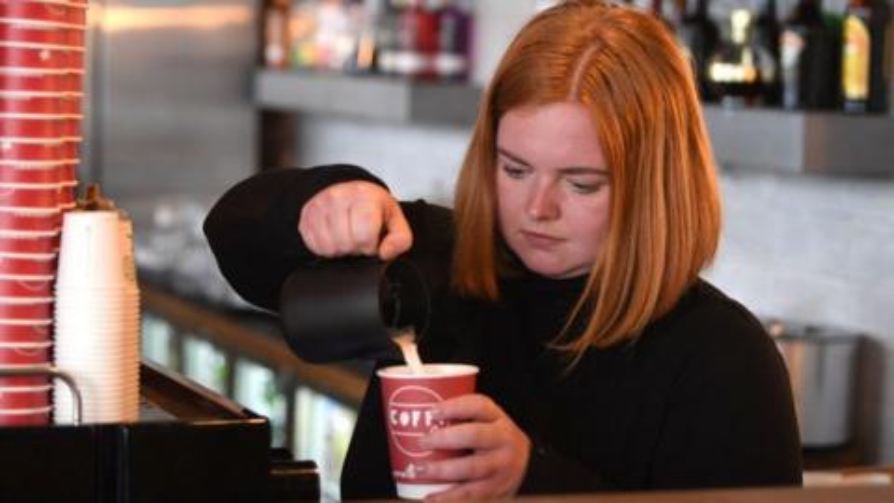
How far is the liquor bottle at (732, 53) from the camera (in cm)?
512.7
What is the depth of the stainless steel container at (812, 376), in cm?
487.5
